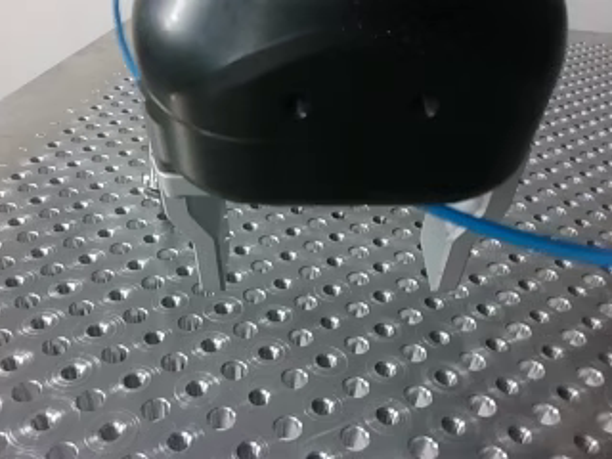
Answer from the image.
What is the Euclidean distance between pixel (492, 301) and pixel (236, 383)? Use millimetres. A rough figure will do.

110 millimetres

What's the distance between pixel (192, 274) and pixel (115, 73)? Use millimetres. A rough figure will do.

258 millimetres

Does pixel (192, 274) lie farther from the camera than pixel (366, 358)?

Yes

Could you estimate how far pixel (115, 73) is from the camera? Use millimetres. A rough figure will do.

430 millimetres

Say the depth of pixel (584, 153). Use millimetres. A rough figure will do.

373 millimetres

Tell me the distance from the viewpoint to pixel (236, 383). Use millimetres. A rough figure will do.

184 millimetres

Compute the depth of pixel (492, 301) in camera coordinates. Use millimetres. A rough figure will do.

233 millimetres

